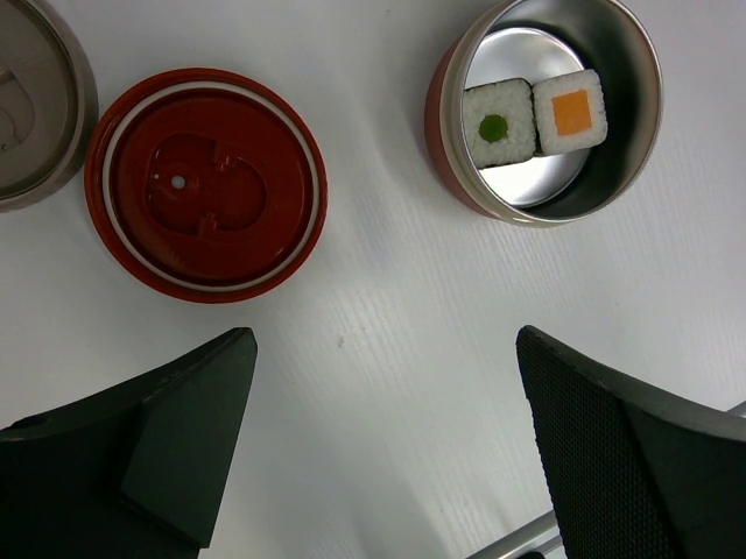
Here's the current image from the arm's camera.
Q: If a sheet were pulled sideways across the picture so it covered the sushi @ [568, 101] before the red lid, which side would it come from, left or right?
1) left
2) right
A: 2) right
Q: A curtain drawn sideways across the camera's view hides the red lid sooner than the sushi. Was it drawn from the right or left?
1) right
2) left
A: 2) left
